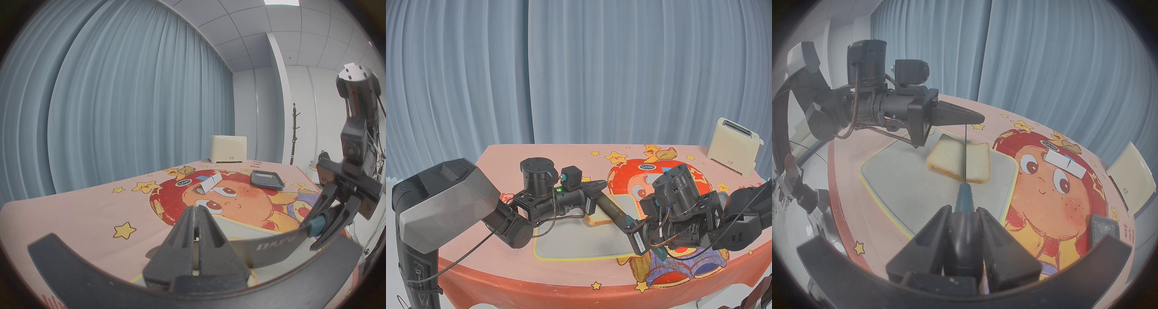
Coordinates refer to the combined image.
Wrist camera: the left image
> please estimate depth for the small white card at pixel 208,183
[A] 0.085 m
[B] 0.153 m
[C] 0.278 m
C
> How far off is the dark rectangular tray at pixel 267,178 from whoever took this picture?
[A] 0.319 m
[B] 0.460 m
A
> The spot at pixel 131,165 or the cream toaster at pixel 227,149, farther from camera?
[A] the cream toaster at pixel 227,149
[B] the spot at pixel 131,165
B
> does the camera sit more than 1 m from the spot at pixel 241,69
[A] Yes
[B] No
A
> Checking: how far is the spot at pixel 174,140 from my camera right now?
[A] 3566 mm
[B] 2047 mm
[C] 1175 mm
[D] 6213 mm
C
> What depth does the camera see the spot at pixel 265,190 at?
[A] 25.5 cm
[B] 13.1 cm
A
